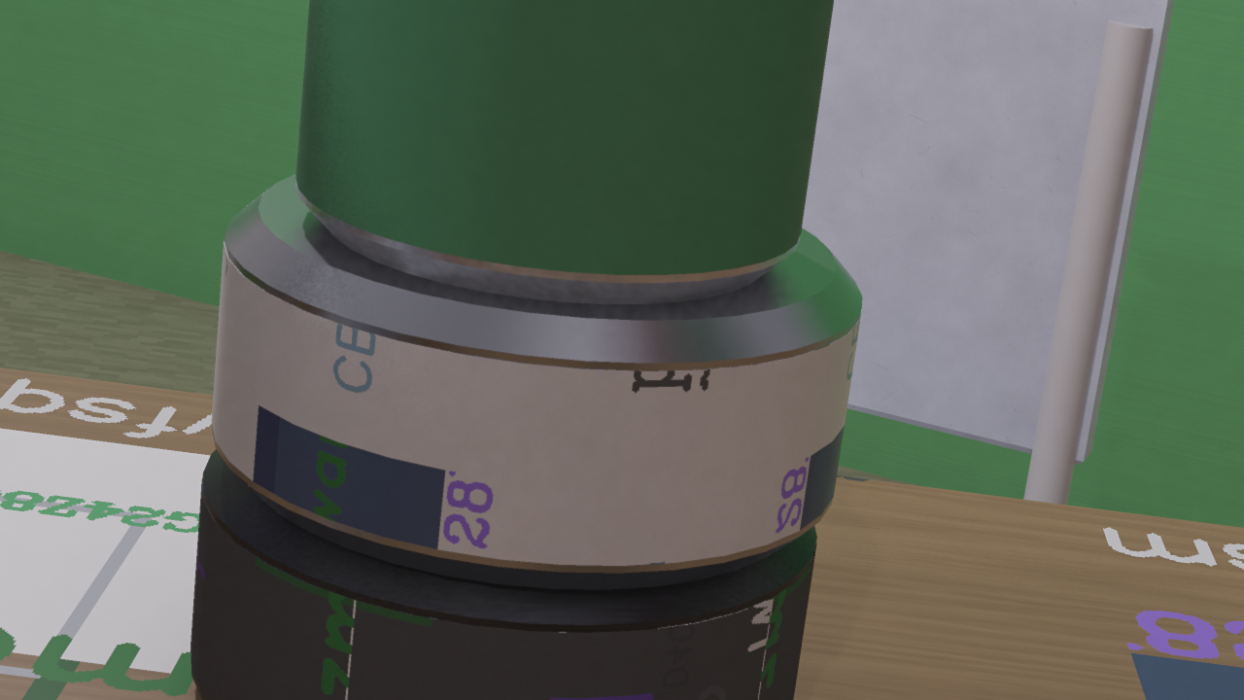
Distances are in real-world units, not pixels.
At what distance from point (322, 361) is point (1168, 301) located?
2.706 metres

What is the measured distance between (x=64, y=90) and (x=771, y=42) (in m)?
3.305

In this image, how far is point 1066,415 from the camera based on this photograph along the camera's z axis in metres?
1.602

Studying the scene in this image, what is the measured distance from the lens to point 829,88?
1.627m

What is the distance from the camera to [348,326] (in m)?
0.298

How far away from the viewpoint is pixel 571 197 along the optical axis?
0.959 ft

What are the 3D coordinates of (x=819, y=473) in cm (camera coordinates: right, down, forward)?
(2.6, 1.6, 32.2)

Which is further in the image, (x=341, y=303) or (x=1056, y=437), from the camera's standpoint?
(x=1056, y=437)

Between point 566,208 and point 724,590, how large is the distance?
0.057 m

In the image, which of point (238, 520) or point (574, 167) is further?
point (238, 520)

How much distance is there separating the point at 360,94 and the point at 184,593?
4.27 inches

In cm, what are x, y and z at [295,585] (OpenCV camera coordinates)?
(-4.1, 3.0, 31.3)

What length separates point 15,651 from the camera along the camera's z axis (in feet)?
1.153

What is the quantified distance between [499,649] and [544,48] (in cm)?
7.4

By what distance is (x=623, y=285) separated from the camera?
298mm

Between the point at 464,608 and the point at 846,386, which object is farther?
the point at 846,386

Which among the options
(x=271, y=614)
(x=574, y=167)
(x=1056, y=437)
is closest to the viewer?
(x=574, y=167)

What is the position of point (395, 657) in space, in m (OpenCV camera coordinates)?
(-0.028, 0.038, 0.309)

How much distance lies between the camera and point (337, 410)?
0.302 metres

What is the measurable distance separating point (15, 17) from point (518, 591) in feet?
10.929

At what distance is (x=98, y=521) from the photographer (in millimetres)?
399

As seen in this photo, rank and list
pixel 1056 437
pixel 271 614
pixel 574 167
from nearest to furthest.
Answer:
pixel 574 167
pixel 271 614
pixel 1056 437

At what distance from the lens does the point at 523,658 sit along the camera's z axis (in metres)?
0.307
